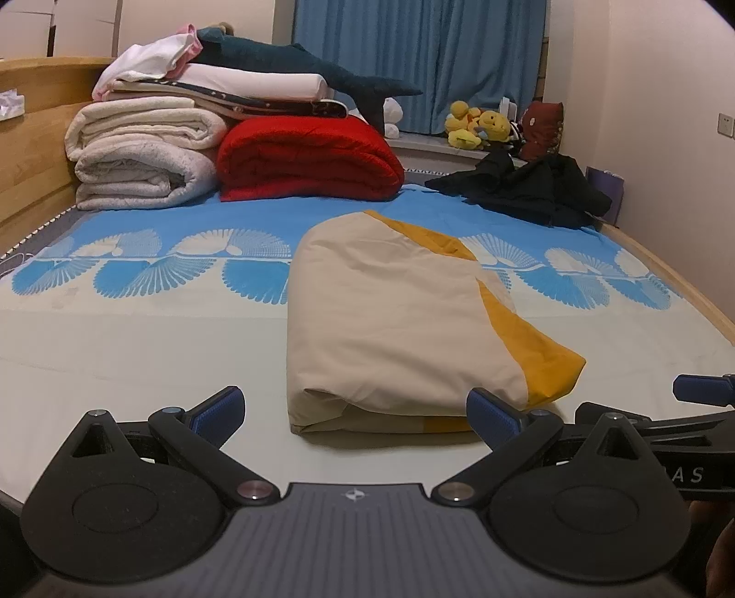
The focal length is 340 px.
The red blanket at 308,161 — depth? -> 942 millimeters from the camera.
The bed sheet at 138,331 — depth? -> Somewhere near 434 millimeters.
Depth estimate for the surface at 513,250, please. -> It's roughly 796 millimeters from the lens.
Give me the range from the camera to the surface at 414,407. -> About 296 millimeters from the camera.
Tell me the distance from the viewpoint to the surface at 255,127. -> Around 886 millimeters.
